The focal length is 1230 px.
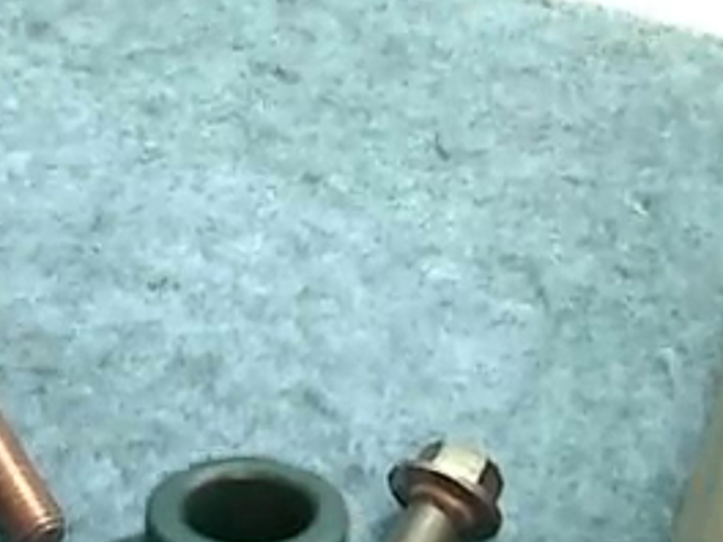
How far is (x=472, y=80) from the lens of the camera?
0.296 m

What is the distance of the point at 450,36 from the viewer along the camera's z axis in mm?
307

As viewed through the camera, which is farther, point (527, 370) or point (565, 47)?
point (565, 47)

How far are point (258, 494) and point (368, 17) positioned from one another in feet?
0.682

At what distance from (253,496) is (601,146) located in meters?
0.183

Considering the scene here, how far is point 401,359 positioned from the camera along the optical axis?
239 mm

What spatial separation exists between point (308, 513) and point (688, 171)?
18.6cm

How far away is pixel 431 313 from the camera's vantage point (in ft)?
0.810

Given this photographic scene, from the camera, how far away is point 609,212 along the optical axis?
0.886 feet

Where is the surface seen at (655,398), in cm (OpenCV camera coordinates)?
(5.6, 2.4, 23.7)

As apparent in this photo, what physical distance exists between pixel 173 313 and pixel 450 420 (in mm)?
58

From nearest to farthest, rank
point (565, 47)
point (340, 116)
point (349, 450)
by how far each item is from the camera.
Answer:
point (349, 450) → point (340, 116) → point (565, 47)

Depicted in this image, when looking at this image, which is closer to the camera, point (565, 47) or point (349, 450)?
point (349, 450)

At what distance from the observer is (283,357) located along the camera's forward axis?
0.237m

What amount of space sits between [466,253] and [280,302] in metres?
0.041

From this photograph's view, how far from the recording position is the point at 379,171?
27.3 centimetres

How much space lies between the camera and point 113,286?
0.245 metres

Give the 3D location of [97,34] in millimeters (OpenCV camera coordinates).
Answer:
(-63, -57, 297)

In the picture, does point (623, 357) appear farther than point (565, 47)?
No

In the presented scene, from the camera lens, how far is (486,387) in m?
0.236

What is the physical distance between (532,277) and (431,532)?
0.071 m

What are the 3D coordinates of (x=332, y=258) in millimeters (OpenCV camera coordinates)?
(-6, -3, 254)

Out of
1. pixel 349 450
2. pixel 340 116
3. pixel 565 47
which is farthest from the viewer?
pixel 565 47
